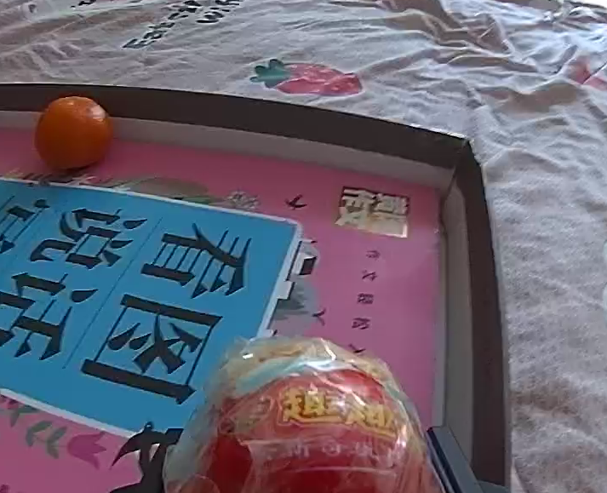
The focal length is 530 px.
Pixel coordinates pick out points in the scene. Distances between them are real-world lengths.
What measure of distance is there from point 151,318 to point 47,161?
0.399 ft

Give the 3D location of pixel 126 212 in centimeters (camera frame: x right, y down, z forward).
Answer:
(-7.7, -1.6, 21.8)

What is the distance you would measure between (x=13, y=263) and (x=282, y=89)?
0.681ft

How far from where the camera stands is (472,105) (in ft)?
1.14

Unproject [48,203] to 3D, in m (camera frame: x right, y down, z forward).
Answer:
(-0.118, -0.022, 0.222)

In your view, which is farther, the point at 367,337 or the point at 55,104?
the point at 55,104

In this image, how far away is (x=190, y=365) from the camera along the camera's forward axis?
0.520 feet

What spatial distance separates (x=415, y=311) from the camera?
183 millimetres

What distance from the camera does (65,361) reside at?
0.506 ft

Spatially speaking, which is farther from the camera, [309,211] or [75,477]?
[309,211]

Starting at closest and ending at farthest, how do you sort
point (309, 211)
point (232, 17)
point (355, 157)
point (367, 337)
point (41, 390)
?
1. point (41, 390)
2. point (367, 337)
3. point (309, 211)
4. point (355, 157)
5. point (232, 17)

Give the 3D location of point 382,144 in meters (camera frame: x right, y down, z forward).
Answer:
(0.038, -0.050, 0.247)

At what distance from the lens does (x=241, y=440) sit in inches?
2.94

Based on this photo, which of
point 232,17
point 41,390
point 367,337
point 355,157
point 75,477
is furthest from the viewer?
point 232,17

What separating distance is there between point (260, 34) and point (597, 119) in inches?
10.84

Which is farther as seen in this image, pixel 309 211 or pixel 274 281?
pixel 309 211

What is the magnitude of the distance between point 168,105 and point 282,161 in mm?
67

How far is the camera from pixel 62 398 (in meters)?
0.14

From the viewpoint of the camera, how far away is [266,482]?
0.07 meters

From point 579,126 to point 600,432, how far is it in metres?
0.27

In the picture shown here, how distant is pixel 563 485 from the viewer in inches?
5.39

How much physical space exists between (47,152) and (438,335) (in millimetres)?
199

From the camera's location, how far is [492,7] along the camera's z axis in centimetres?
55.7
